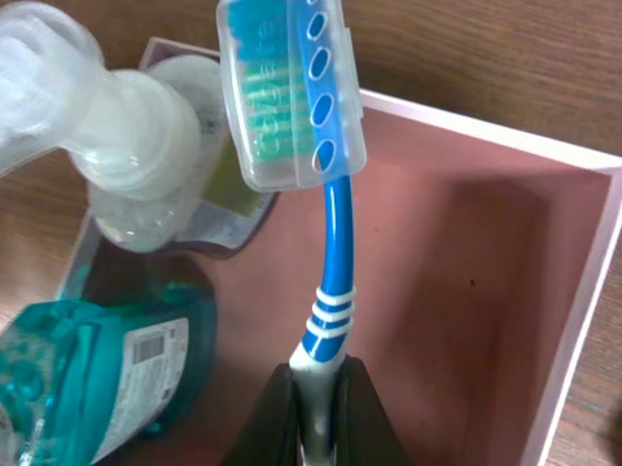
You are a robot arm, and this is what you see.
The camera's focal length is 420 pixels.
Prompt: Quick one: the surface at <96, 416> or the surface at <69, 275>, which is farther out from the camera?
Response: surface at <69, 275>

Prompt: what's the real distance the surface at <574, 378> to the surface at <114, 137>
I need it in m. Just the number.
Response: 0.24

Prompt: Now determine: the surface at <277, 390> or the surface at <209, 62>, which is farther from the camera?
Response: surface at <209, 62>

